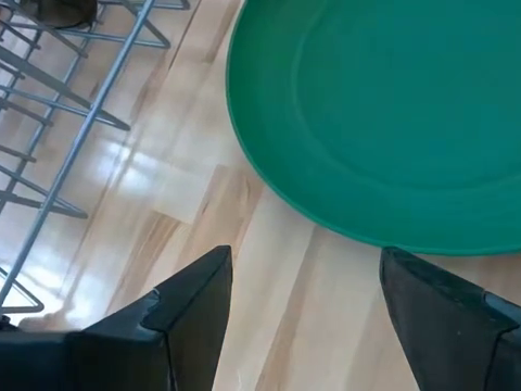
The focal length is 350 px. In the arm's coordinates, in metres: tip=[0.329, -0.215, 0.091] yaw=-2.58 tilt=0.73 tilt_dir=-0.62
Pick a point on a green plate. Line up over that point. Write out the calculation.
Green plate: at (426, 109)
Where the gripper would land: (351, 284)
Error right in the image ≈ 0.051 m
Error up in the image ≈ 0.098 m
Image right, in the arm's axes = (cos(yaw), sin(yaw)) = (cos(-2.58), sin(-2.58)) = (-0.846, -0.533)
Image up, in the arm's axes = (-sin(yaw), cos(yaw)) = (0.533, -0.846)
Move = error right × image right + error up × image up = 0.051 × (-0.846, -0.533) + 0.098 × (0.533, -0.846) = (0.009, -0.110) m
New position = tip + move = (0.329, -0.215) + (0.009, -0.110) = (0.338, -0.325) m
Length of the move = √(0.009² + (-0.110)²) = 0.110 m
Lined up to begin with (within 0.02 m)? 0.110 ≥ 0.02, so no
